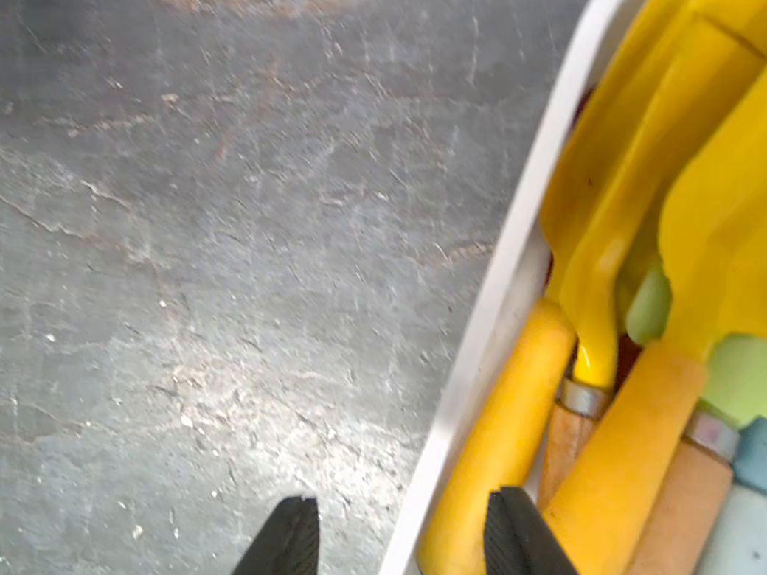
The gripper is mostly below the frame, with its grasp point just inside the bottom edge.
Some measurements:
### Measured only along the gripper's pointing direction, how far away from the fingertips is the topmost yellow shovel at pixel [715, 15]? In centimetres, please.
7.8

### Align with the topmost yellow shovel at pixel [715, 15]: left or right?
right

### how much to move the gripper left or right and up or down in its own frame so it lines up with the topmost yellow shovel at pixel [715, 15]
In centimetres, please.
right by 8.0 / up by 8.2

